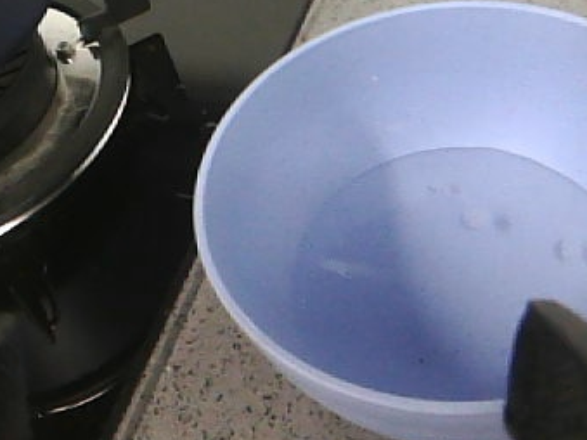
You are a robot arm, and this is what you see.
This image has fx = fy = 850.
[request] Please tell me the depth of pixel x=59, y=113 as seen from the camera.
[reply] 380 millimeters.
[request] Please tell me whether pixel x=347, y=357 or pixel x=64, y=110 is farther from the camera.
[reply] Pixel x=64, y=110.
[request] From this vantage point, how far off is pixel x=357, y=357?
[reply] 278 millimeters.
